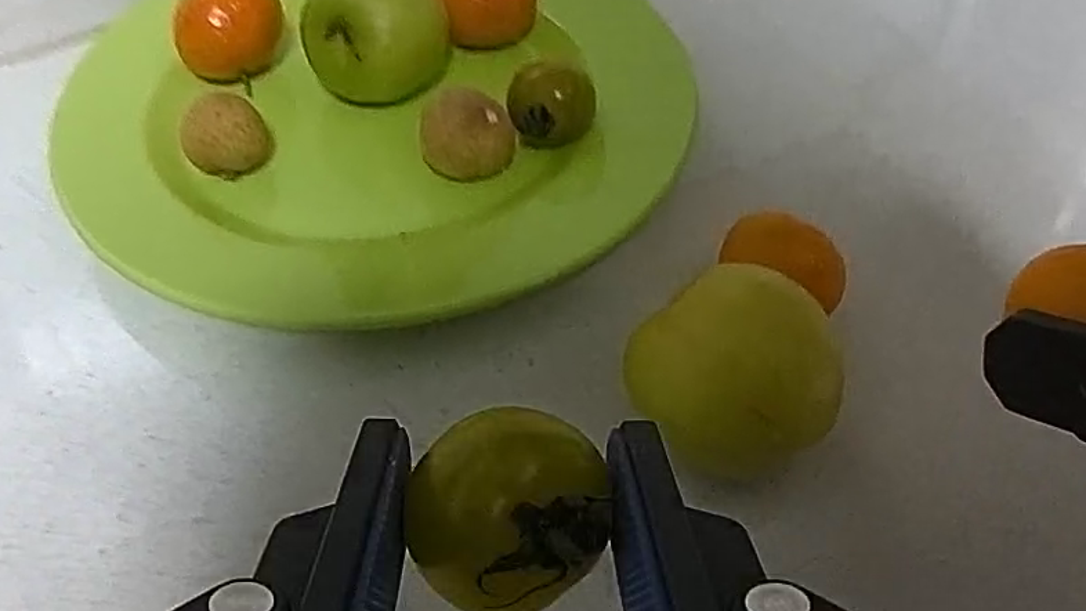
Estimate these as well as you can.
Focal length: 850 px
1. If the image were cropped to keep only x >= width / 2, would the part of the green plate at (x=344, y=230) be cut out?
yes
2. If you guide a person sharing the camera's view toward the green plate at (x=344, y=230) by clock directions, with 12 straight ahead, is it closer to 3 o'clock or 9 o'clock?
9 o'clock
